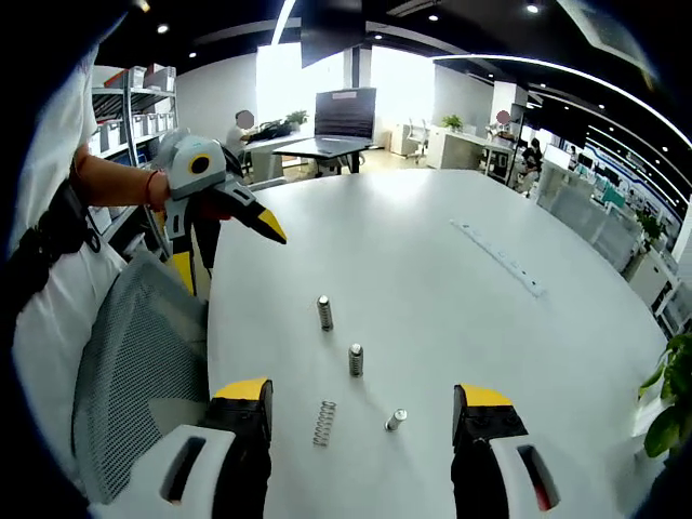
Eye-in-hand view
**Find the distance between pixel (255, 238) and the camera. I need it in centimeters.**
47.4 cm

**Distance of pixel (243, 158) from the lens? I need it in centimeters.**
246.7 cm

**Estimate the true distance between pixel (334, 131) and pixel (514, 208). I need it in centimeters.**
80.1 cm

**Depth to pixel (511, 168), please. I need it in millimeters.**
2819 mm

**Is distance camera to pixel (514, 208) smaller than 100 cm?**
yes

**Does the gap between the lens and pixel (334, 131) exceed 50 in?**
no

